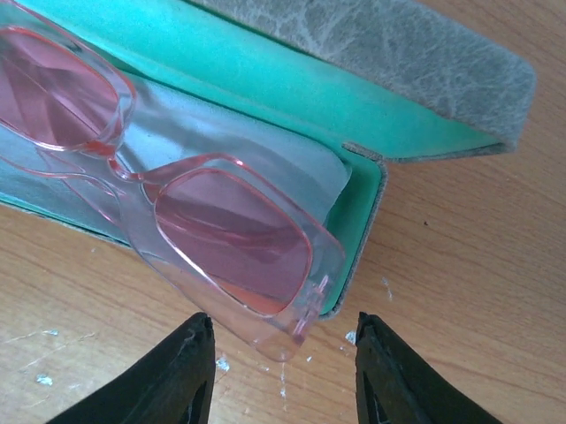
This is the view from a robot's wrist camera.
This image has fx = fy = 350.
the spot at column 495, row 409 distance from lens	15.6 centimetres
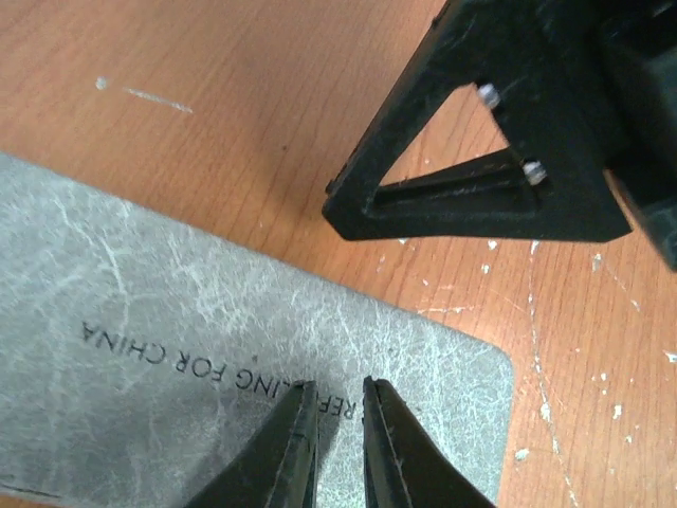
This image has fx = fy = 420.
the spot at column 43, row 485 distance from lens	8.1 centimetres
